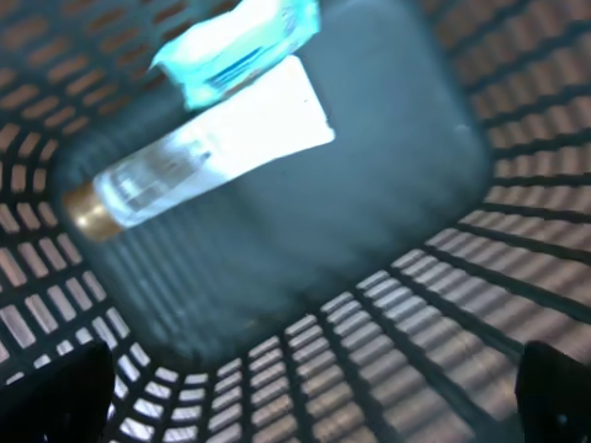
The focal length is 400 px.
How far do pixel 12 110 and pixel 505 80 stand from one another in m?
0.35

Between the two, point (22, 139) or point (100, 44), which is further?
point (22, 139)

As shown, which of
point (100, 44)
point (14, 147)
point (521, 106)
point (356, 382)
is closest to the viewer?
point (356, 382)

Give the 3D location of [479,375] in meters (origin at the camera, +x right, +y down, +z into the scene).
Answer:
(0.085, 0.071, 0.180)

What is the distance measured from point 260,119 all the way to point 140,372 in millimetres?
225

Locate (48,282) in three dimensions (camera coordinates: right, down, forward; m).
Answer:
(-0.174, 0.043, 0.287)

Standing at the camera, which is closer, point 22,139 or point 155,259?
point 22,139

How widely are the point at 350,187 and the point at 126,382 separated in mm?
242

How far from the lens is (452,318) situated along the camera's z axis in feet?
0.76

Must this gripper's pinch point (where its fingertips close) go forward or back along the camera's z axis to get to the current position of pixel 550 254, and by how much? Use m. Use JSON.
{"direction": "forward", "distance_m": 0.140}

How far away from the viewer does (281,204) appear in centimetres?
36.4

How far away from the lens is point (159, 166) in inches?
12.80

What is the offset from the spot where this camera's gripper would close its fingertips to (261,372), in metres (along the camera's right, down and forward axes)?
(-0.027, 0.078, 0.202)

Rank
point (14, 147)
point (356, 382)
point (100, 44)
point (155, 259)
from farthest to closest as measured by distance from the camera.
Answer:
point (155, 259), point (14, 147), point (100, 44), point (356, 382)

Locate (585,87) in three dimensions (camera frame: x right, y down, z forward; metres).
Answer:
(0.189, -0.087, 0.251)

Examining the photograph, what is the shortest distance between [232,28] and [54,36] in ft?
0.36

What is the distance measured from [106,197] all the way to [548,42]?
0.34 meters

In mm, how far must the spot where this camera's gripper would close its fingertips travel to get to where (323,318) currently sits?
235

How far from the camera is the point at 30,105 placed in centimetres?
26.7

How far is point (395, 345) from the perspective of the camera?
0.24 metres

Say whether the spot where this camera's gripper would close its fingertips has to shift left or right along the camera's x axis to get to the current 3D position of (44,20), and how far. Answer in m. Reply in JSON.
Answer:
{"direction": "left", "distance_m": 0.134}

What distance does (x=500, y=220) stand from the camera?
0.31 m

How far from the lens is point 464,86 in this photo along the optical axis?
35.4 centimetres

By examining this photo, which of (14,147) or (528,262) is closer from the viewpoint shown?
(528,262)

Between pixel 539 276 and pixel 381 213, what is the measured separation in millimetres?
164

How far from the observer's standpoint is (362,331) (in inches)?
10.74

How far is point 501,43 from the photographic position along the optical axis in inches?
11.60
